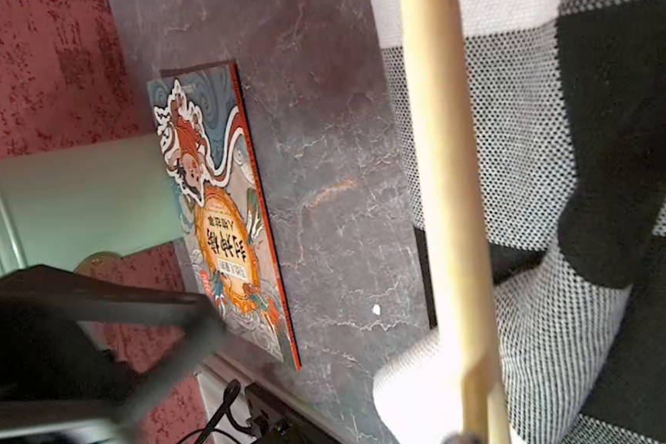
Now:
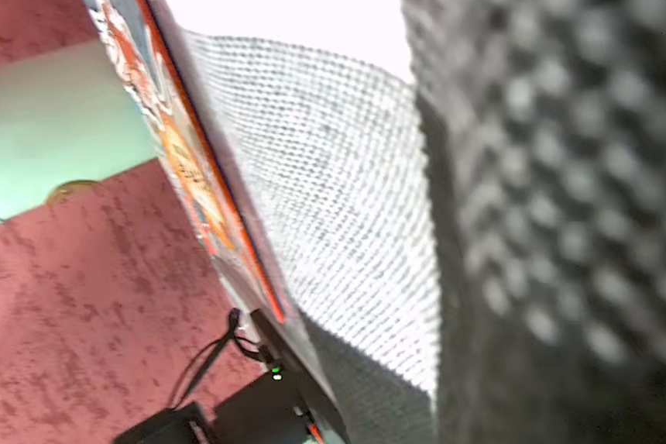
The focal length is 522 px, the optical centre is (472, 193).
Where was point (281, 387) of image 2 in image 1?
[284, 443]
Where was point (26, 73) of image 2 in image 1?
[84, 155]
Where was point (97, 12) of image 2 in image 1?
[163, 108]
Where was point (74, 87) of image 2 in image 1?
[124, 170]
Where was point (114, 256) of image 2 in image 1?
hidden
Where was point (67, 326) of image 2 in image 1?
hidden
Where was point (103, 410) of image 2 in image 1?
out of view
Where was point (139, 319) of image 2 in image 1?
hidden
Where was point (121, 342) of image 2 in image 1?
hidden
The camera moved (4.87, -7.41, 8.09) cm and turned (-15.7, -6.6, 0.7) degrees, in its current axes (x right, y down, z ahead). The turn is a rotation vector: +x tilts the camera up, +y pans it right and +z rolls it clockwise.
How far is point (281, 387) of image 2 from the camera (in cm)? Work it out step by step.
In image 1: (284, 443)
Lens distortion: small, but non-square pixels can throw off triangulation
Estimated depth ≈ 42.0 cm
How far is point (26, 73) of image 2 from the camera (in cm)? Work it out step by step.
In image 1: (84, 155)
Lens distortion: small, but non-square pixels can throw off triangulation
Estimated depth ≈ 40.7 cm
